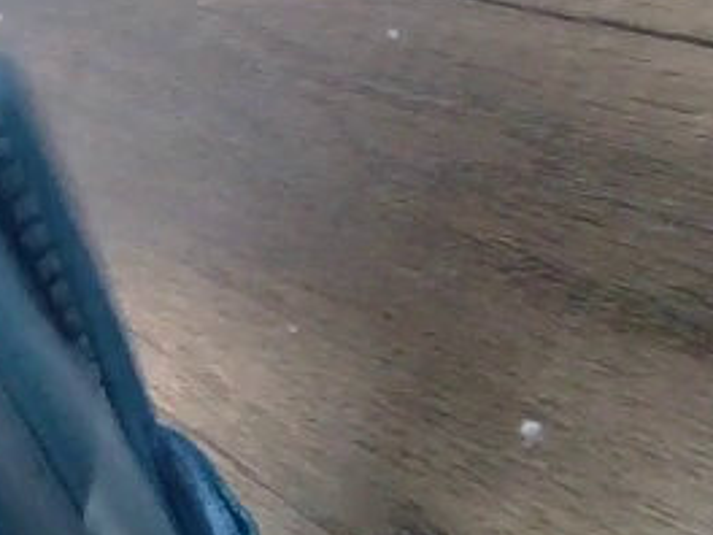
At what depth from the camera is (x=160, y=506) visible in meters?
0.10

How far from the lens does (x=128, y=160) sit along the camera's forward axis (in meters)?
0.24

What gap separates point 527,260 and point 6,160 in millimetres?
104

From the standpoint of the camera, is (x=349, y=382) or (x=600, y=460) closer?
(x=600, y=460)

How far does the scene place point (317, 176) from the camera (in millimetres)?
205

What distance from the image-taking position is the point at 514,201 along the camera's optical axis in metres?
0.18

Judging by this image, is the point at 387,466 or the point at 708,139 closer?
the point at 708,139

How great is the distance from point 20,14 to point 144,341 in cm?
10.7

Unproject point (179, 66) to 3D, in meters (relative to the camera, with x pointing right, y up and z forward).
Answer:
(-0.040, 0.045, 0.234)

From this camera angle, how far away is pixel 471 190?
0.604ft

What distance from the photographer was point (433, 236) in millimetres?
187

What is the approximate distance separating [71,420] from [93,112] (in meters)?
0.17

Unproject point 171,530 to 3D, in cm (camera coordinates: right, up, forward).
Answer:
(-1.8, -2.6, 10.1)

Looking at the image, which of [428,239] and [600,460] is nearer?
[600,460]

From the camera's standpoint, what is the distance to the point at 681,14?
6.53 inches

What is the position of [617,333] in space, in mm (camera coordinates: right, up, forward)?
(39, -10, 165)

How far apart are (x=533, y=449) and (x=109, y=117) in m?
0.13

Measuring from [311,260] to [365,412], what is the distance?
0.03 m

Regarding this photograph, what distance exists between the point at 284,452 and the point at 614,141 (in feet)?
0.27

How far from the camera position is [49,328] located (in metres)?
0.09

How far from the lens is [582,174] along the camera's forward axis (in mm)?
172
